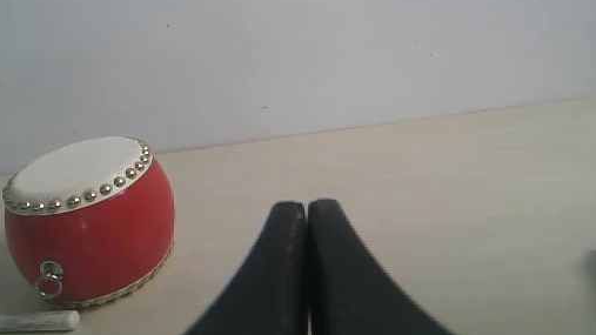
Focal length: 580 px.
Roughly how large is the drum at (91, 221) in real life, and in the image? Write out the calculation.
Actual size: about 14.1 cm
Edges: (66, 145), (117, 297)
Size in the image = sqrt((117 - 66)^2 + (297 - 145)^2) = 160 px
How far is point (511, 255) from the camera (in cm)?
45.6
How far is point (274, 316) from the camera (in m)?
0.076
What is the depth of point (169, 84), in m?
0.690
